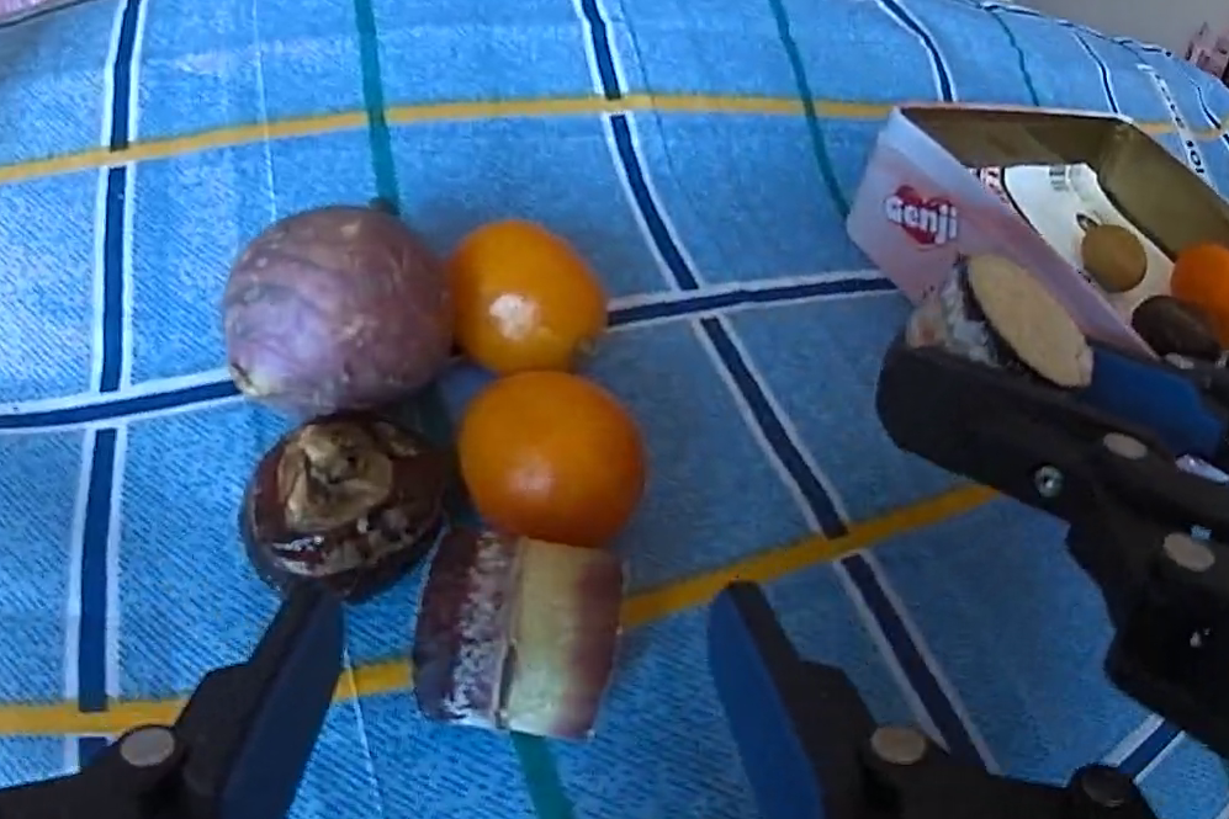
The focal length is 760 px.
* **required jaw opening for the purple round fruit (inches):** 2
